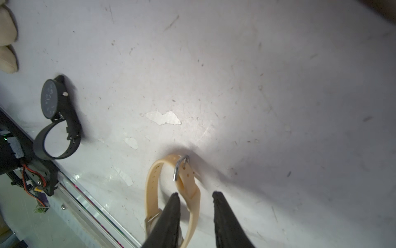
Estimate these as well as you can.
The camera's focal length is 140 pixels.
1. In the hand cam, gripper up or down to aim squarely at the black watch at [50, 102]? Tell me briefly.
Up, in the camera frame.
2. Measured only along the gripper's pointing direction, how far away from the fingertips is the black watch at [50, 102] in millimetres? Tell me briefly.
About 77 mm, forward only.
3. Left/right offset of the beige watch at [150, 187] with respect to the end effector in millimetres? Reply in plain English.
Roughly 42 mm to the left for the beige watch at [150, 187].
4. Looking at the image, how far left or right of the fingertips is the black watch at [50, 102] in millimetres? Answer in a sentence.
It comes to 156 mm to the left.
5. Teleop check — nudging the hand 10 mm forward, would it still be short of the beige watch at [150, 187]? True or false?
True
